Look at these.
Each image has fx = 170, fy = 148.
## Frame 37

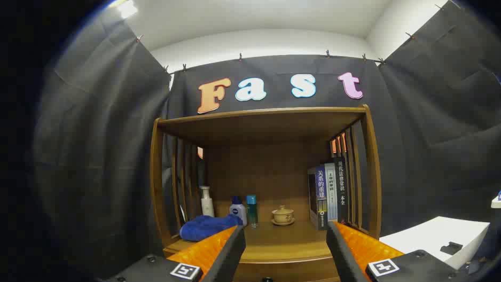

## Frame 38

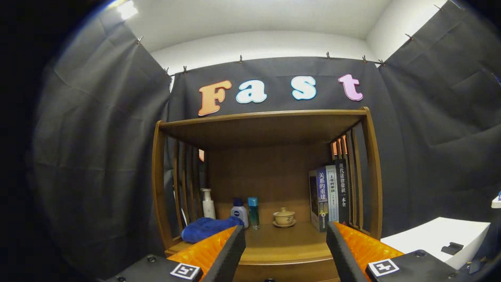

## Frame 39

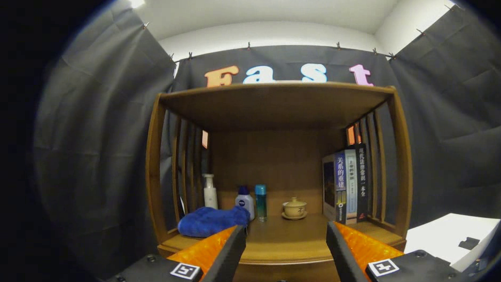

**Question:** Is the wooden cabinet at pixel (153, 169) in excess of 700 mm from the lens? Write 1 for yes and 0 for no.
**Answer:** 0

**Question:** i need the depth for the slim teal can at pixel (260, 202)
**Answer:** 558 mm

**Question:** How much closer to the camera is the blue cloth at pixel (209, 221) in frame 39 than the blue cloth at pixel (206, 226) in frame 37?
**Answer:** 67 mm

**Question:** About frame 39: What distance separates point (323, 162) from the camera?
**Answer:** 590 mm

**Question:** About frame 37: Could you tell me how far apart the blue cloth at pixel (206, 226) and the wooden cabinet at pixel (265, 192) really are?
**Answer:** 323 mm

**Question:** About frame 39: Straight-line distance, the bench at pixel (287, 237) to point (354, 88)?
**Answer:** 450 mm

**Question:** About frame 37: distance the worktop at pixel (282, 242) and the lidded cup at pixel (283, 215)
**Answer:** 171 mm

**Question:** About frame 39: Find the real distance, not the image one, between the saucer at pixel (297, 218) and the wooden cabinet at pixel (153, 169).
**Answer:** 476 mm

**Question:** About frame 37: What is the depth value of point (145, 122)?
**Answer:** 1050 mm

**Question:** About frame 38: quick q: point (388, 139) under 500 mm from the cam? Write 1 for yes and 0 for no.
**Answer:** 0

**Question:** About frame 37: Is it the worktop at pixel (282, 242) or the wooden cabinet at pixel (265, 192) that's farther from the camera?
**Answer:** the wooden cabinet

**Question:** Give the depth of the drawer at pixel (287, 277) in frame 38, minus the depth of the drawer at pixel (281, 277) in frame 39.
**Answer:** 41 mm

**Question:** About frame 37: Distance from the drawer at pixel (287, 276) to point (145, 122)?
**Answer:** 1249 mm

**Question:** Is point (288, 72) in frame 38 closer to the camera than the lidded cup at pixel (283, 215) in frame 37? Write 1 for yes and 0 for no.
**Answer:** 0

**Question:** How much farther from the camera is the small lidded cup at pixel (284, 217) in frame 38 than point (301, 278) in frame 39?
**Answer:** 360 mm

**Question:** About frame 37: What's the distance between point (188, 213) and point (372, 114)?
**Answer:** 1304 mm

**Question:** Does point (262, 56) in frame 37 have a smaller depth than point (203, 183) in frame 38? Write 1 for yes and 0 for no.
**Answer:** 0

